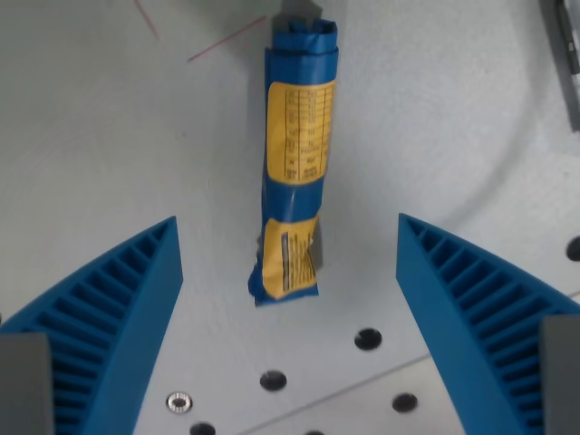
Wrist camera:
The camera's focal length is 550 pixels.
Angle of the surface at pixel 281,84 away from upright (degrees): 53
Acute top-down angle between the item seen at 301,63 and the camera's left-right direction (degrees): 88
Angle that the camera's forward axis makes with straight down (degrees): 25
